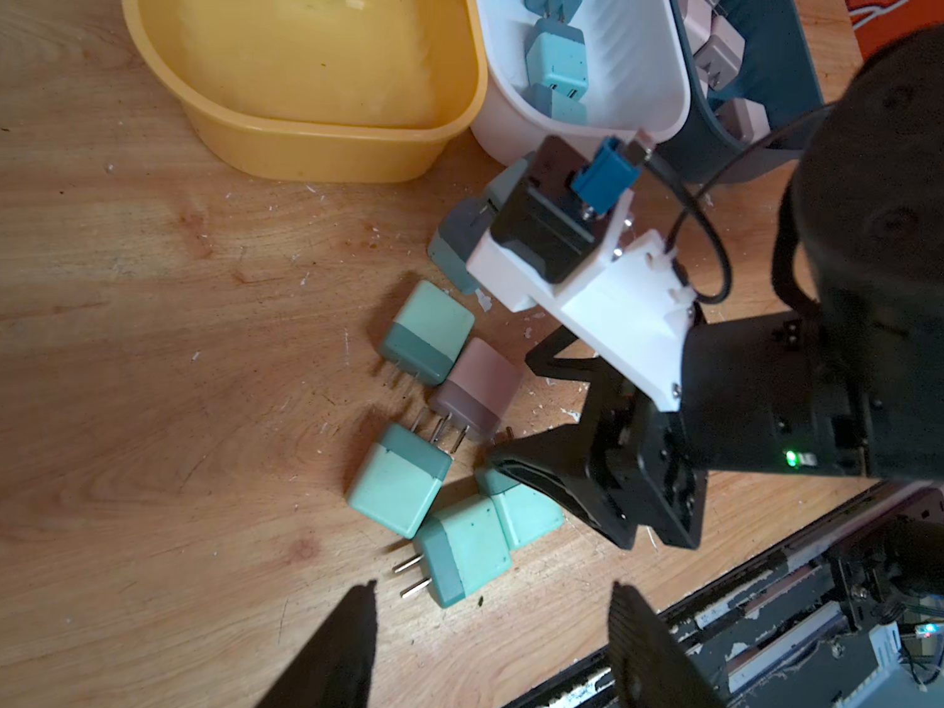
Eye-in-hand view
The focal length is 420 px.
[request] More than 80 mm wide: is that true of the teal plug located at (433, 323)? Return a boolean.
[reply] False
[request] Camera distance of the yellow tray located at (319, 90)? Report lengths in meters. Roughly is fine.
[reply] I'd estimate 0.26 m.
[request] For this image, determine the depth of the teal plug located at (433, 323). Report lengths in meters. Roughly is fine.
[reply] 0.24 m, roughly.
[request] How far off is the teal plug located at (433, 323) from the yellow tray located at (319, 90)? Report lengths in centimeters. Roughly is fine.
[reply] Just about 16 cm.
